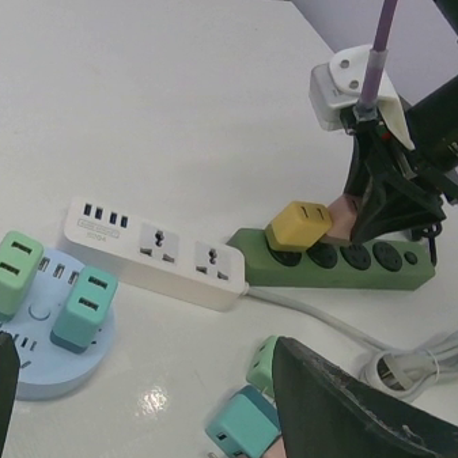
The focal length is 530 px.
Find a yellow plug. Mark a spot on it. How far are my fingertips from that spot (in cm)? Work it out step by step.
Where the fingertips would meet: pixel (143, 343), depth ≈ 15.0 cm
Yellow plug: pixel (299, 226), depth ≈ 45.3 cm
Ahead = object depth − fingertip depth = 45.3 − 15.0 = 30.3 cm
Right of the fingertips ≈ 12.4 cm
Down from the fingertips ≈ -6.6 cm
Distance = √(ahead² + right² + down²) = √(30.3² + 12.4² + (-6.6)²) = 33.4 cm
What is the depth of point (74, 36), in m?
0.587
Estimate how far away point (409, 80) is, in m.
0.777
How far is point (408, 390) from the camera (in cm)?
46.2
